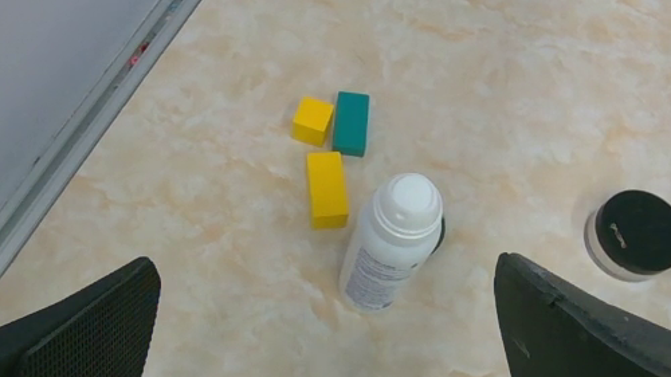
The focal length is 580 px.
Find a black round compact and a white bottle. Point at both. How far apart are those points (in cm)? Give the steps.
Black round compact: pixel (635, 230), depth ≈ 40.8 cm
White bottle: pixel (393, 240), depth ≈ 27.8 cm
Difference in the image plane ≈ 18.7 cm
Depth difference = 40.8 − 27.8 = 13.0 cm
Straight-line distance = √(difference in the image plane² + depth difference²) = √(18.7² + 13.0²) = 22.8 cm
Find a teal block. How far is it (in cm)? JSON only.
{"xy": [350, 126], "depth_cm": 44.5}
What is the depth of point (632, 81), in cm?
49.7
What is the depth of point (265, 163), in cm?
44.2
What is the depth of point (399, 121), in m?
0.47
